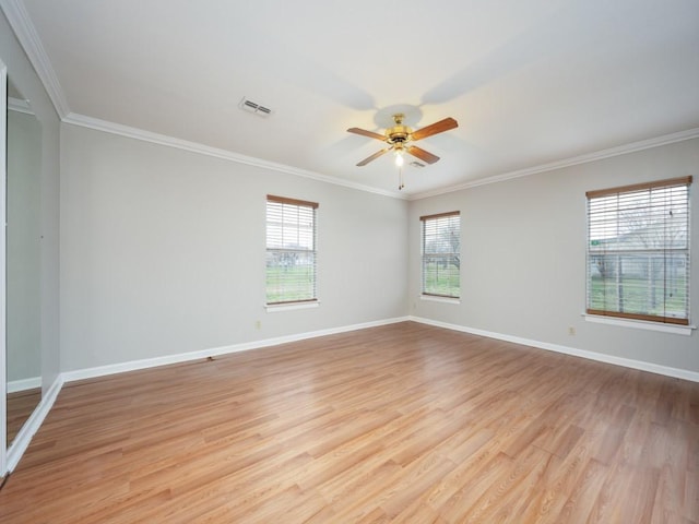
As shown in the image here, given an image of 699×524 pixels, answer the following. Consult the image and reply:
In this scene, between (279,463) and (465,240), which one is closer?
(279,463)

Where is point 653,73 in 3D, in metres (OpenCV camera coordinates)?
(2.38, -1.48, 2.28)

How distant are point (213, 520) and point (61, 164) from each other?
3638 mm

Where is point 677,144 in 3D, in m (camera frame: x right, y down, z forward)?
(3.77, -1.35, 3.34)

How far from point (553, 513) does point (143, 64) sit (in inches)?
155

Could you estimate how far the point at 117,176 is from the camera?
3293mm

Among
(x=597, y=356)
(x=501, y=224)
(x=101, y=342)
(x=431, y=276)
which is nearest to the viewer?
(x=101, y=342)

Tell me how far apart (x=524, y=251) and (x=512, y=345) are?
1482mm

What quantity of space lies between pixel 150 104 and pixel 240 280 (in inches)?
88.7

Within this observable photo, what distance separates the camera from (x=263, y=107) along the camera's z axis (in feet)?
9.23

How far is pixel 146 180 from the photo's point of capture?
3.46 meters

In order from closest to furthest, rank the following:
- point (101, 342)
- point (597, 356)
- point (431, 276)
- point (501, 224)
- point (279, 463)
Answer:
point (279, 463) < point (101, 342) < point (597, 356) < point (501, 224) < point (431, 276)

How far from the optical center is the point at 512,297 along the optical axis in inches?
186

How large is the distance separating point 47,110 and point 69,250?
52.5 inches

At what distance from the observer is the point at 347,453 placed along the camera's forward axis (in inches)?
76.4

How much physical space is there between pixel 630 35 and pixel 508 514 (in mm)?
2985

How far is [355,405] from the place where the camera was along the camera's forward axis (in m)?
2.60

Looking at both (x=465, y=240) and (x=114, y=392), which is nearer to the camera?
(x=114, y=392)

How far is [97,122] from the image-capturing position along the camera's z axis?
3.15 m

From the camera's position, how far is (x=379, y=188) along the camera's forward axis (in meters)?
5.73

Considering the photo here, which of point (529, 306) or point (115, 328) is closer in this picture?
point (115, 328)

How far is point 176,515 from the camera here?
144 centimetres

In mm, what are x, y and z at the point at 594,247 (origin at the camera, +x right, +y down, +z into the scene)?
(3333, -200, 3949)
